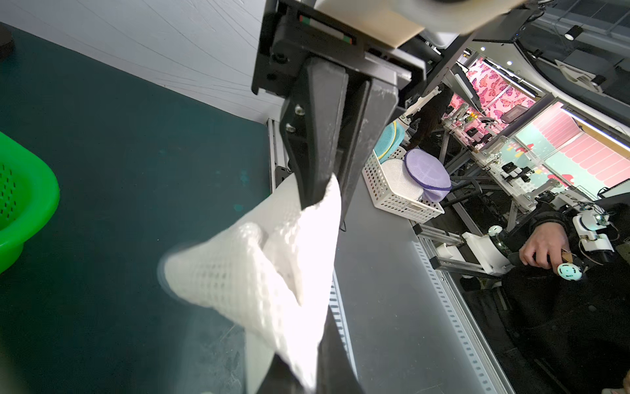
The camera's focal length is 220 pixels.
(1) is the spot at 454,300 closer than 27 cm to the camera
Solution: Nope
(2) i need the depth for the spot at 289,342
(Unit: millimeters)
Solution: Around 66 mm
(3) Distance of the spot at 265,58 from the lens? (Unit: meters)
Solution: Around 0.127 m
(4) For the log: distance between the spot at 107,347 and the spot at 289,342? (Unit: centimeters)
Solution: Around 28.7 cm
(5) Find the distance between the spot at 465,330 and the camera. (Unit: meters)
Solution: Around 0.563 m
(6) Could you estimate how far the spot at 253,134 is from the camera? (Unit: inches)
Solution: Around 23.7 in
